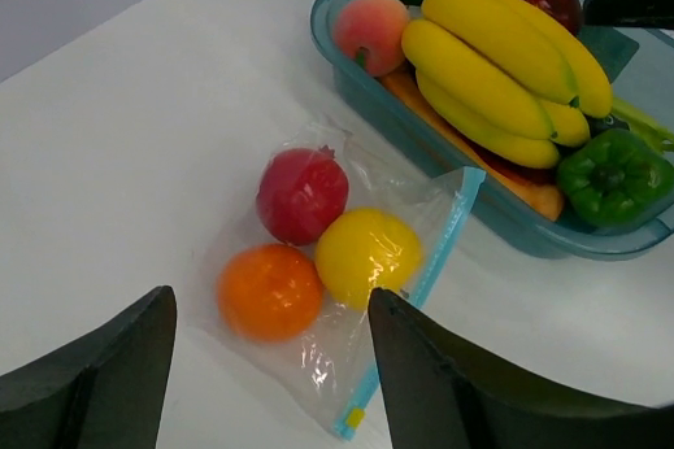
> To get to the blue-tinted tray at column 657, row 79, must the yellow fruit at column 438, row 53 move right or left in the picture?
Right.
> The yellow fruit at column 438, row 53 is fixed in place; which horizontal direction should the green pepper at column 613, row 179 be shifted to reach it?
Left.
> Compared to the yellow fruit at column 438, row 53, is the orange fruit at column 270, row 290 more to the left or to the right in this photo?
Left.
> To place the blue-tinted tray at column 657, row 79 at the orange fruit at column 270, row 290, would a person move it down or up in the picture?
Down.
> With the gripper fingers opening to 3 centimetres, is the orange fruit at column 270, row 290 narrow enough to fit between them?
No.
